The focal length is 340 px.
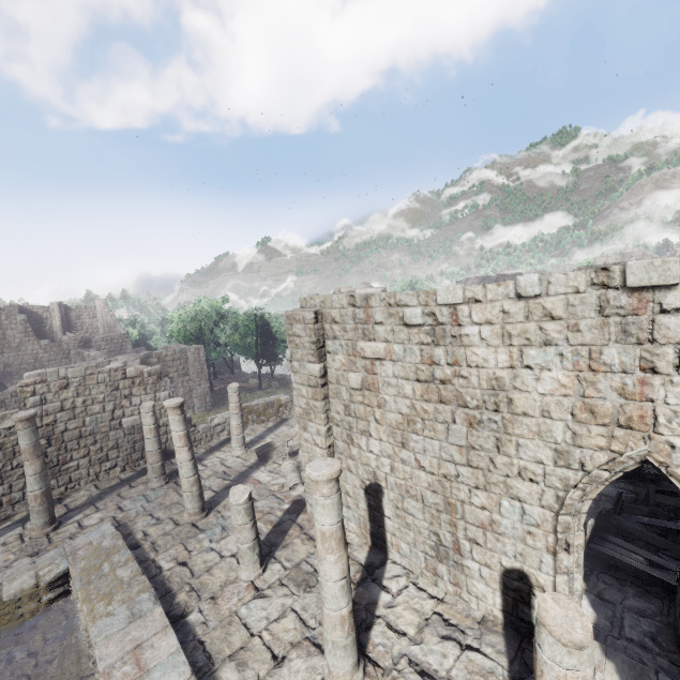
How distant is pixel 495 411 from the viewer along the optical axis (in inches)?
256

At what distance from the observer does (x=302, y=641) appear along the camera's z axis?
686 cm

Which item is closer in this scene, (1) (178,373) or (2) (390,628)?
(2) (390,628)

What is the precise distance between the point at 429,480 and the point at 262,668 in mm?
4764

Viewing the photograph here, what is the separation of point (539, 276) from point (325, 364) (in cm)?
563

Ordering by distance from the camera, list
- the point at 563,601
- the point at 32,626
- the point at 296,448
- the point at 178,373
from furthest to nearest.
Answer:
the point at 178,373 > the point at 296,448 > the point at 32,626 > the point at 563,601

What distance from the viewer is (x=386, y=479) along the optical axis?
8.62 meters

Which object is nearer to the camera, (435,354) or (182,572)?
(435,354)

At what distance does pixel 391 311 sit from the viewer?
25.8ft

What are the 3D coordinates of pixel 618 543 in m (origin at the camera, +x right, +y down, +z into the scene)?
(6.68, 4.89, 8.21)

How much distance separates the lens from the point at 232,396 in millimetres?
15712

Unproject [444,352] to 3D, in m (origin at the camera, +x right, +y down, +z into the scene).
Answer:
(2.17, 0.27, 7.07)

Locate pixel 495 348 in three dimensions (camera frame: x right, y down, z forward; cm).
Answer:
(288, 17, 635)

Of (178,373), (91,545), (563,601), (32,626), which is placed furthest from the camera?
(178,373)

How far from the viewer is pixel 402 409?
8.00m

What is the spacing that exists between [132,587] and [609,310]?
37.1 ft

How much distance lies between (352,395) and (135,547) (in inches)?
308

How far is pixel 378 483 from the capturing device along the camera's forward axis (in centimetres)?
882

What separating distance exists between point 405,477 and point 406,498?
0.55 m

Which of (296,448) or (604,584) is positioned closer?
(604,584)

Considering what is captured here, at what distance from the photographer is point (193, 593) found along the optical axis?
817 cm

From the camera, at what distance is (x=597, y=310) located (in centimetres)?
518

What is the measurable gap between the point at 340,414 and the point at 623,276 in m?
6.80
